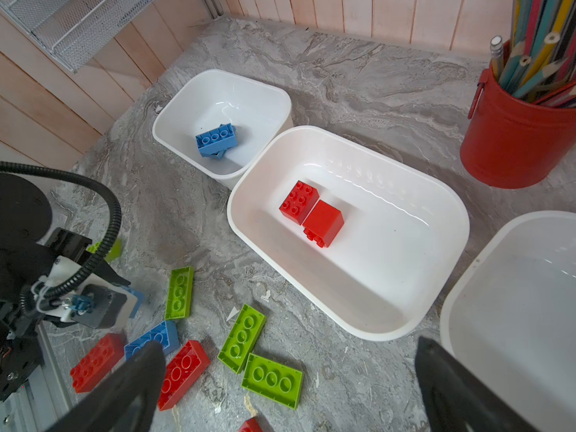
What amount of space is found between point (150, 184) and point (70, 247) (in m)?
0.24

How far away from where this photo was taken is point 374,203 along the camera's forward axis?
33.5 centimetres

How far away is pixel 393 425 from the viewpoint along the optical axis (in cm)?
24.5

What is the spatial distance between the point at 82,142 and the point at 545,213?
0.85 meters

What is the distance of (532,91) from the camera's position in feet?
0.66

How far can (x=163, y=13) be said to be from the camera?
0.64 metres

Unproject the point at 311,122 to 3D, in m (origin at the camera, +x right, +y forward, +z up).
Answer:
(0.039, 0.434, 0.148)

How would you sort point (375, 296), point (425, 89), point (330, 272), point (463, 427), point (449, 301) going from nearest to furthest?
point (463, 427) → point (449, 301) → point (375, 296) → point (330, 272) → point (425, 89)

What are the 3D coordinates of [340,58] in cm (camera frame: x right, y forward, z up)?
(9.7, 47.5, 27.6)

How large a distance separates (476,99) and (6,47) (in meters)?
0.78

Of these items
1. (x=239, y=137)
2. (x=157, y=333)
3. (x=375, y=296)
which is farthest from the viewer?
(x=239, y=137)

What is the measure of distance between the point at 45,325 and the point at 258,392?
394 millimetres

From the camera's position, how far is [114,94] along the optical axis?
2.103 feet

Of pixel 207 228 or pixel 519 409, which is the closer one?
pixel 519 409

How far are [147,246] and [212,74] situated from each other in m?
0.31

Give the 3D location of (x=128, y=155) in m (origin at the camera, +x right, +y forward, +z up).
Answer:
(-0.345, 0.564, 0.122)

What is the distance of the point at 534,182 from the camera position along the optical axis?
0.28m

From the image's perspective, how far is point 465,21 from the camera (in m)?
0.38

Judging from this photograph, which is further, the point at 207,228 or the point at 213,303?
the point at 207,228

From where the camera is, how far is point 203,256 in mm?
393

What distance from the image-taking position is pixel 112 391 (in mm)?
72

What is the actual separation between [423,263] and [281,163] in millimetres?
215

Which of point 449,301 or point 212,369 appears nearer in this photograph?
point 449,301
